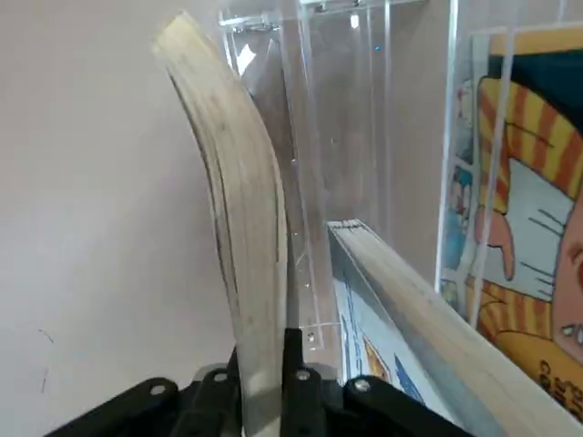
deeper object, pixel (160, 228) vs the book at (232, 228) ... pixel (160, 228)
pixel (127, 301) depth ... 0.38 m
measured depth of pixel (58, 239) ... 0.34 m
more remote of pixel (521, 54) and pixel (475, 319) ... pixel (475, 319)
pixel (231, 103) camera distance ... 0.11 m
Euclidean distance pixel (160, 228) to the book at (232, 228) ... 0.26 m
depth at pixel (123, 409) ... 0.10 m
